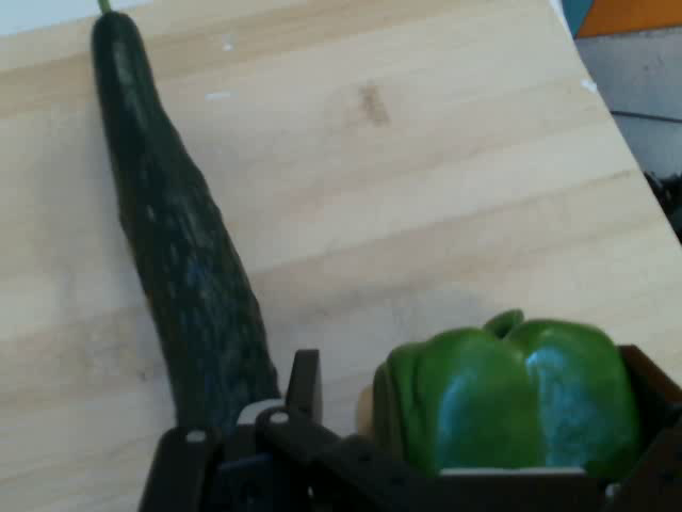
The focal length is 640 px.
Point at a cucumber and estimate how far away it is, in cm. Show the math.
Pixel: (190, 271)
Edge pixels: (124, 230), (214, 204)
Apparent size = sqrt((214 - 124)^2 + (230 - 204)^2) = 94 px
Actual size: about 3.3 cm
Depth = focal length * actual size / apparent size = 640 * 3.3 / 94 = 22.5 cm
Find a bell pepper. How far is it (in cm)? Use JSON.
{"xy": [513, 394], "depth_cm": 16.6}
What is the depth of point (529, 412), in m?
0.165
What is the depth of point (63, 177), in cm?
26.1
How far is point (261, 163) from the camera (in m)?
0.266
